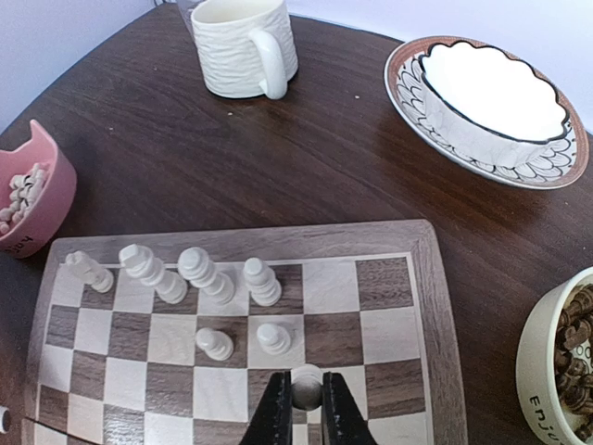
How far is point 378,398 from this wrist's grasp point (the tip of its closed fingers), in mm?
71

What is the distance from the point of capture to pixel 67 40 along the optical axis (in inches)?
16.10

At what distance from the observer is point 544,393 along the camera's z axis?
12.1 centimetres

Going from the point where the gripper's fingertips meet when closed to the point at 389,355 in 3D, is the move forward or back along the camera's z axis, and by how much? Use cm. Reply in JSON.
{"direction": "forward", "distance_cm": 5.8}

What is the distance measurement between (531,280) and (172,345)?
0.245 meters

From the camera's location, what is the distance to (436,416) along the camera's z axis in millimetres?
131

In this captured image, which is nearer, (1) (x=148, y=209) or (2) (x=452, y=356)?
(2) (x=452, y=356)

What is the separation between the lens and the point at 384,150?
250 mm

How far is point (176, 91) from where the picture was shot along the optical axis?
0.316 meters

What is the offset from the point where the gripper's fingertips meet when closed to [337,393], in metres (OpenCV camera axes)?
(0.008, -0.007, -0.014)

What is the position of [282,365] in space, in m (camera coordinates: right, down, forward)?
(-0.010, 0.076, 0.152)

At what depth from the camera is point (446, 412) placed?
0.431ft

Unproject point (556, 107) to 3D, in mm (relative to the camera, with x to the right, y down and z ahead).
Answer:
(225, -100, 201)

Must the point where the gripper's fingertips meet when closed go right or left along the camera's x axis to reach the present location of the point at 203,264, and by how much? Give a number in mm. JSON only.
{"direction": "left", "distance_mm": 45}

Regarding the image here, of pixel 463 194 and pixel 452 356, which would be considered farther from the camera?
pixel 463 194

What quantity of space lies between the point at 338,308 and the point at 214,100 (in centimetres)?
24.3

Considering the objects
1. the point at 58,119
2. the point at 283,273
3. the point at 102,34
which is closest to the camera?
the point at 283,273

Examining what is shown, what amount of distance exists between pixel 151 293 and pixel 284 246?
8.9 centimetres

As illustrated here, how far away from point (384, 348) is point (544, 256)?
0.508ft

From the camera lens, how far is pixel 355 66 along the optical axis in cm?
31.4

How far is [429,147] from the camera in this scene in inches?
9.83

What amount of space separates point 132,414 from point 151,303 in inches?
2.75

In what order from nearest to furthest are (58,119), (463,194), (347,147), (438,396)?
(438,396), (463,194), (347,147), (58,119)

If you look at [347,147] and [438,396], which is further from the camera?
[347,147]

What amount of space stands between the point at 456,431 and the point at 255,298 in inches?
5.22

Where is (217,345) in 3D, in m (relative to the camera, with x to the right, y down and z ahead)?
(-0.041, 0.061, 0.141)

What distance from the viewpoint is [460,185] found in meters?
0.229
